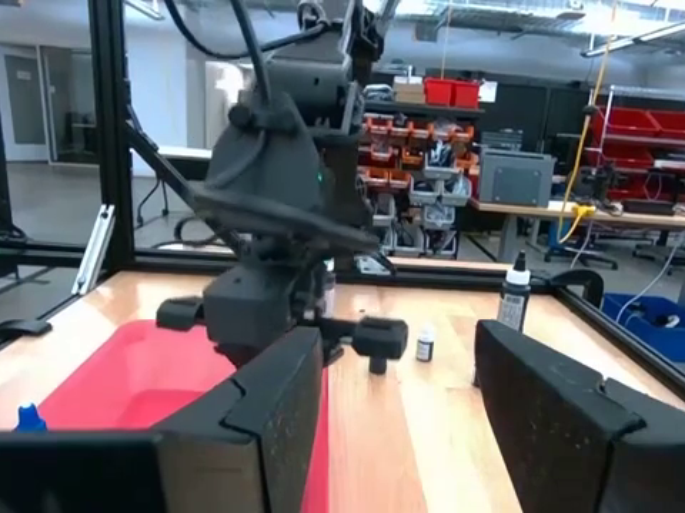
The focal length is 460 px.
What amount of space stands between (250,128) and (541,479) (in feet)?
0.728

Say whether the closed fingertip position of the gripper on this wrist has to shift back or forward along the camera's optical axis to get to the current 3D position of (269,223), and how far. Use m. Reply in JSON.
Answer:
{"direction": "forward", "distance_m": 0.141}

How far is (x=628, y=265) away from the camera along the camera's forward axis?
345.1cm

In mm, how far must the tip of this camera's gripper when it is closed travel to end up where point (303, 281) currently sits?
194

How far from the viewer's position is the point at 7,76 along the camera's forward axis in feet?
12.543

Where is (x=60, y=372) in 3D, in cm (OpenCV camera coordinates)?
(-27.7, 11.4, 45.8)

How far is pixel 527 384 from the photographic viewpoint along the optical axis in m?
0.080

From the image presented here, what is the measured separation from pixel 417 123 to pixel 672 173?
1883 millimetres

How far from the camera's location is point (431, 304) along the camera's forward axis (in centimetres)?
71.0

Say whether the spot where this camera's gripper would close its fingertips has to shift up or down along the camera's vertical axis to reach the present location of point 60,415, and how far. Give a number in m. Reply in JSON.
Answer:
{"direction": "down", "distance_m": 0.090}

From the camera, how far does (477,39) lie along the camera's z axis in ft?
13.669

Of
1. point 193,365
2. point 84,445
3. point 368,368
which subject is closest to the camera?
point 84,445

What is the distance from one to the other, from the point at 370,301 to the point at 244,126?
0.485 meters

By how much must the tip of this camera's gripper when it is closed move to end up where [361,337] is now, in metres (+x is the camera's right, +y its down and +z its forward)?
(0.000, 0.035, 0.198)

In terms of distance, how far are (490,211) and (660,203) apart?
3.567 feet

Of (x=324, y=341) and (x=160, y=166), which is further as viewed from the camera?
(x=160, y=166)

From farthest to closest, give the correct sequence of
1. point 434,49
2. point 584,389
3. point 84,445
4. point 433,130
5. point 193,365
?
point 434,49, point 433,130, point 193,365, point 584,389, point 84,445

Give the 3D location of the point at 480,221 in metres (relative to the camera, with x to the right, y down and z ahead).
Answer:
(0.707, -0.180, 2.361)

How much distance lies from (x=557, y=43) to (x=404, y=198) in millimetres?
3093

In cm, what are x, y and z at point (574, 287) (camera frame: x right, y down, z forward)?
(40.3, 5.3, 79.1)

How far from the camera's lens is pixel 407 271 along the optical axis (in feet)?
2.683

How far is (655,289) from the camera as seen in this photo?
3.008 meters

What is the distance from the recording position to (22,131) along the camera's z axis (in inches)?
155.30

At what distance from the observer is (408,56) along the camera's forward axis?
4178mm

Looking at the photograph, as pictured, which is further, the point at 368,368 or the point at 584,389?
the point at 368,368

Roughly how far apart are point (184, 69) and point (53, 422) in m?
4.685
